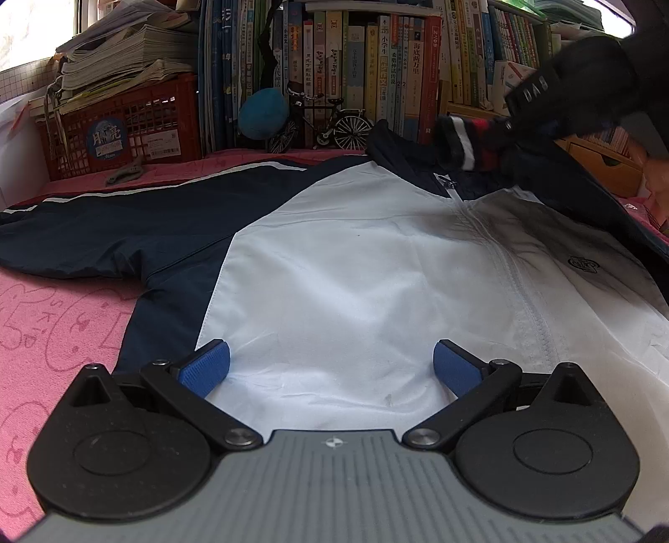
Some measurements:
viewer distance to the surface at (339, 336) (cm) = 15
viewer distance to the surface at (403, 366) (cm) = 13
viewer distance to the surface at (216, 233) (cm) = 22
viewer distance to the surface at (429, 355) (cm) = 14
viewer distance to the surface at (494, 308) (cm) = 17
